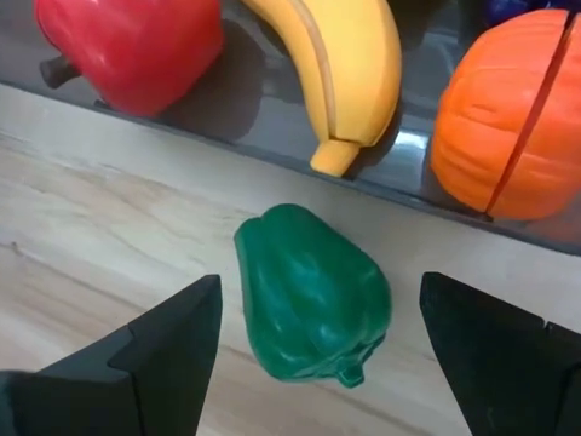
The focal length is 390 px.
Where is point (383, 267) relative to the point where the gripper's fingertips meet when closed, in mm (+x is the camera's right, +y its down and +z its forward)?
(25, -2, 34)

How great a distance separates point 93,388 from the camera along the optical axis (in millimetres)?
48

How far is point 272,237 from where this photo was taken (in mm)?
114

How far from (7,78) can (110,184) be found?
0.087 m

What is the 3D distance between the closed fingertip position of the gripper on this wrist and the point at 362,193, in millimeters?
50

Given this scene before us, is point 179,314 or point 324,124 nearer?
point 179,314

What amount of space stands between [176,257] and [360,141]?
0.302 feet

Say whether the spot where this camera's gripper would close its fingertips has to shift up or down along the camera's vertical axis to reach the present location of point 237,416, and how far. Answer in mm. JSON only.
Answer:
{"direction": "down", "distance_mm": 59}

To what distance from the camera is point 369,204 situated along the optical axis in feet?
0.479

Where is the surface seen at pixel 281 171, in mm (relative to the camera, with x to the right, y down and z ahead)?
(-4, -18, 155)

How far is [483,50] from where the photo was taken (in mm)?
94

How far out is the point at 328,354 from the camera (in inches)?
4.03

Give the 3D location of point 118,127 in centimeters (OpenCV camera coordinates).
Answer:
(-7.9, -4.1, 17.8)

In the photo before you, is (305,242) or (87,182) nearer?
(305,242)

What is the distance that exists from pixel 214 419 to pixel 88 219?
10.4 cm

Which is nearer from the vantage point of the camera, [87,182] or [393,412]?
[393,412]

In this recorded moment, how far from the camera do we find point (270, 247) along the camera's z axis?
113mm

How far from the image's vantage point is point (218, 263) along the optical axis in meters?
0.160

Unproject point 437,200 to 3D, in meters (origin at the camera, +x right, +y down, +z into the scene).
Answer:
(0.051, -0.006, 0.138)

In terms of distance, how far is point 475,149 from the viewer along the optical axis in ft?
0.302

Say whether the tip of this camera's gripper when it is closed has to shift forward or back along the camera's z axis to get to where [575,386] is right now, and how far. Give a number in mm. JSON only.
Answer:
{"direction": "back", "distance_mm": 52}

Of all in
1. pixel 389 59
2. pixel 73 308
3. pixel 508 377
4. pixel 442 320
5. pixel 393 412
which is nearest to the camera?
pixel 508 377

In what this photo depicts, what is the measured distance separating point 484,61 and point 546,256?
73 mm

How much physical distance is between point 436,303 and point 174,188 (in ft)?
0.382

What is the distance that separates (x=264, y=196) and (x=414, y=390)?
8.9 centimetres

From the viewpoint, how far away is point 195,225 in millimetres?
164

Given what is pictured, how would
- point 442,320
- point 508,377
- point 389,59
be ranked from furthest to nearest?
point 389,59 > point 442,320 > point 508,377
